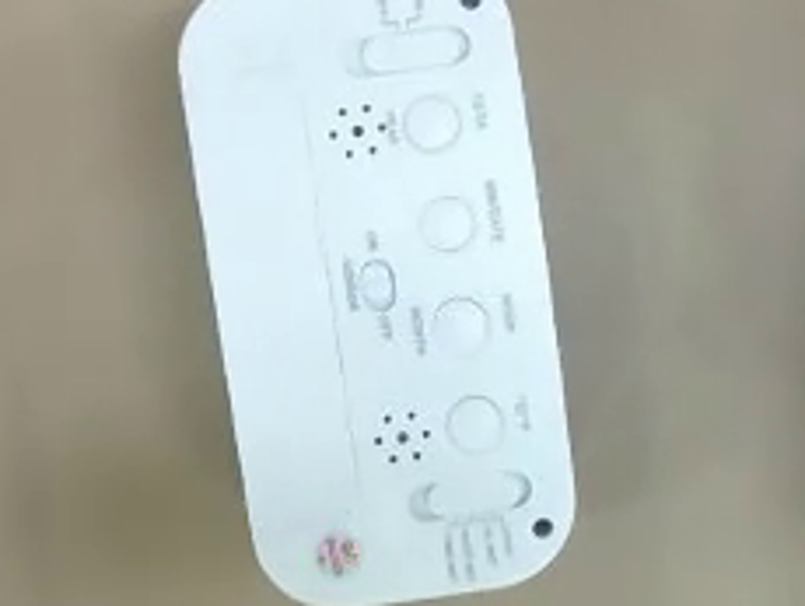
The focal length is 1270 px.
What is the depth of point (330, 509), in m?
0.27
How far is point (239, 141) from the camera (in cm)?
25.6
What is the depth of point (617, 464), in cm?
31.1
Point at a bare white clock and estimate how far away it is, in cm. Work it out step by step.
Pixel: (376, 334)
Edges: (214, 305), (546, 257)
Apparent span = sqrt((546 - 214)^2 + (305 - 257)^2) = 335 px
Actual span ≈ 6.9 cm
Depth = focal length * actual span / apparent span = 1270 * 6.9 / 335 = 26.2 cm
